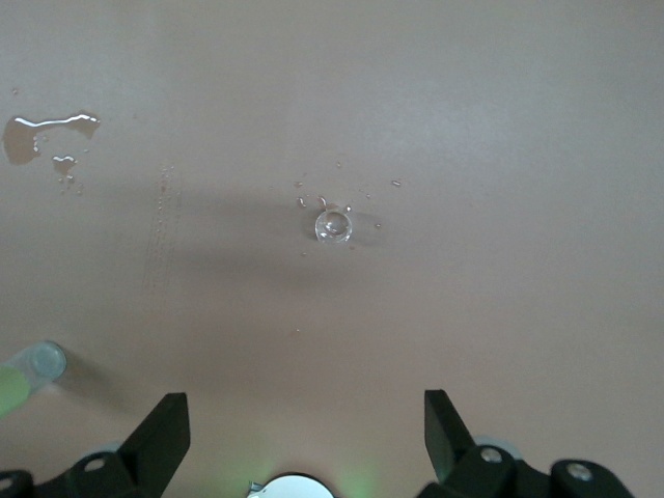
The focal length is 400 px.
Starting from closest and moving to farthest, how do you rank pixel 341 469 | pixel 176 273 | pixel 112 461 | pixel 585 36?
pixel 112 461 → pixel 585 36 → pixel 176 273 → pixel 341 469

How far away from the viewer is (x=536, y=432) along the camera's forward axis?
67.7 centimetres

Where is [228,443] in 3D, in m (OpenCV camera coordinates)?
(-0.192, 0.351, 0.726)

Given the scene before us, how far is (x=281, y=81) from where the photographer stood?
57.7 centimetres

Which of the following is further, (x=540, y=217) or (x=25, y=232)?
(x=25, y=232)

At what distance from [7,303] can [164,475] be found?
0.766 m

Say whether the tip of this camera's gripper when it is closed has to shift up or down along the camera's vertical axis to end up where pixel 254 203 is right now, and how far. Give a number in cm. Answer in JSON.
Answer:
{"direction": "up", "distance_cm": 13.2}

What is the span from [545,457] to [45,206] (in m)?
0.940

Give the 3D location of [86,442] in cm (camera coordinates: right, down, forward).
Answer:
(-46.6, 36.1, 74.8)

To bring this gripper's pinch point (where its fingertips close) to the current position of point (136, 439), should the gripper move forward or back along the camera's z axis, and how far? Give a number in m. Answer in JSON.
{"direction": "back", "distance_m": 0.048}

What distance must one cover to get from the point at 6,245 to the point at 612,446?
1.077 metres

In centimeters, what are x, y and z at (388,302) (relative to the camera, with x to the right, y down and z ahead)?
(8.7, 8.3, 64.2)

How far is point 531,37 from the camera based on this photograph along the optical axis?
0.542m

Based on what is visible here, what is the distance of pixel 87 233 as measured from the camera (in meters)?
0.654

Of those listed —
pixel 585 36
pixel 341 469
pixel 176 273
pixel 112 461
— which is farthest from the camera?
pixel 341 469

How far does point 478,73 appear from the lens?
1.826 feet

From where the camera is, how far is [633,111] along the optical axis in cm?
55.4

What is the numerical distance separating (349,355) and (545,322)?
317mm

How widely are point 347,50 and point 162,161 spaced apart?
32.2 cm

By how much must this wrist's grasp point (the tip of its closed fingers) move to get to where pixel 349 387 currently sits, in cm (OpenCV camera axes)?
(3.6, 17.3, 51.8)

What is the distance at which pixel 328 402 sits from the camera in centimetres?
69.1

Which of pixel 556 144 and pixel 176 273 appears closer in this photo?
pixel 556 144

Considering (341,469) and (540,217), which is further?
(341,469)

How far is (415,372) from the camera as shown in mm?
667

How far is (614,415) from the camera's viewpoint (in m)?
0.658

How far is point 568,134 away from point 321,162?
0.355m

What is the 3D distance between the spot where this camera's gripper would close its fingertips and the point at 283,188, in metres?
0.479
